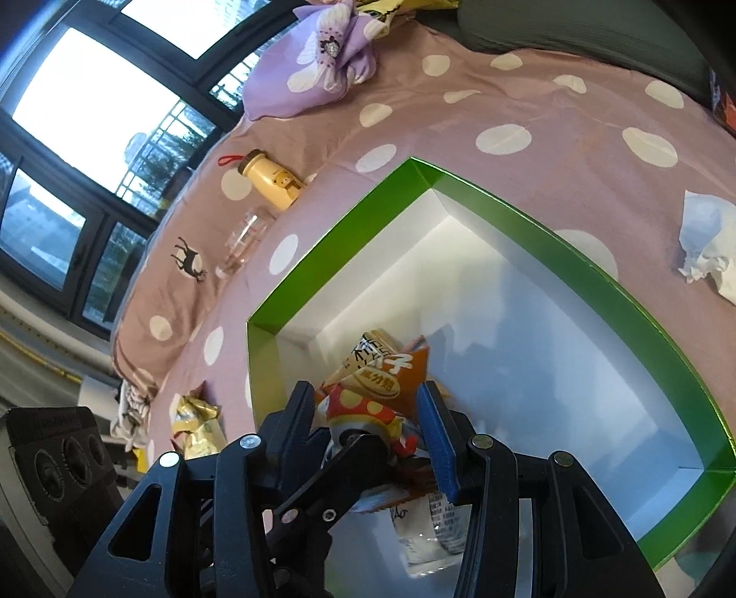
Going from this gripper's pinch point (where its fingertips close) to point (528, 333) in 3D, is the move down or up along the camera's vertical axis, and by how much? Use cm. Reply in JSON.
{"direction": "up", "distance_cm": 2.4}

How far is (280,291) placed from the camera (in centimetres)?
23.2

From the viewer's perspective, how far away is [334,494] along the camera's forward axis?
8.6cm

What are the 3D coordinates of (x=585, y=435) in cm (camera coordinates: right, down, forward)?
(11.9, 6.6, 10.9)

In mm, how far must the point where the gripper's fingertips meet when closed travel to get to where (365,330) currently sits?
117

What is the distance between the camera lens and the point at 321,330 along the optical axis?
0.277 meters

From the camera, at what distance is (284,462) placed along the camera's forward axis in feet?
0.231

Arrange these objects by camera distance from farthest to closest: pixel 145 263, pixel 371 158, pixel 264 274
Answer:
pixel 145 263, pixel 264 274, pixel 371 158

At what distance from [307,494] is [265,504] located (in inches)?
0.83

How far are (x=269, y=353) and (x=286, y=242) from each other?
238 millimetres

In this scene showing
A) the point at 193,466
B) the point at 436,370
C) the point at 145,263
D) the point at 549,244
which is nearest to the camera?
the point at 193,466

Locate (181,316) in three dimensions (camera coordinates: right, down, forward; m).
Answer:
(-0.447, 0.007, 0.583)

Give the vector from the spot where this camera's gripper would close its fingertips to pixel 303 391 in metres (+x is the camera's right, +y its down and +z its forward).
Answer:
(-0.024, -0.008, -0.028)

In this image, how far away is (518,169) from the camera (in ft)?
0.717

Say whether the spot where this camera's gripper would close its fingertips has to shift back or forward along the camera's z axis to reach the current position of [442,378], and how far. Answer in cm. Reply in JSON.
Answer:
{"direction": "forward", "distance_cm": 5.3}

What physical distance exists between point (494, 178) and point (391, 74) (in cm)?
41.4

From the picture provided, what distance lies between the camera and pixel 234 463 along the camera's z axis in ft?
0.210

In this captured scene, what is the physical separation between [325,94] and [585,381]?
0.526m

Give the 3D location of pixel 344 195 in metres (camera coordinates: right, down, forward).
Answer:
(-0.030, -0.165, 0.372)

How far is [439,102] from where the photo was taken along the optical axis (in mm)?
363

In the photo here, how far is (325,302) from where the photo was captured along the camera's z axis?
256mm

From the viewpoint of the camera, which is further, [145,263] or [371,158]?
[145,263]

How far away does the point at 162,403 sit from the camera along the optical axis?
1.756ft

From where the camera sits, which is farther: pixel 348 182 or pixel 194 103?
pixel 194 103

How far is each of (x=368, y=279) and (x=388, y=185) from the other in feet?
0.287

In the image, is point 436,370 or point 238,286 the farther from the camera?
point 238,286

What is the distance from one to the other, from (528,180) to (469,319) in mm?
149
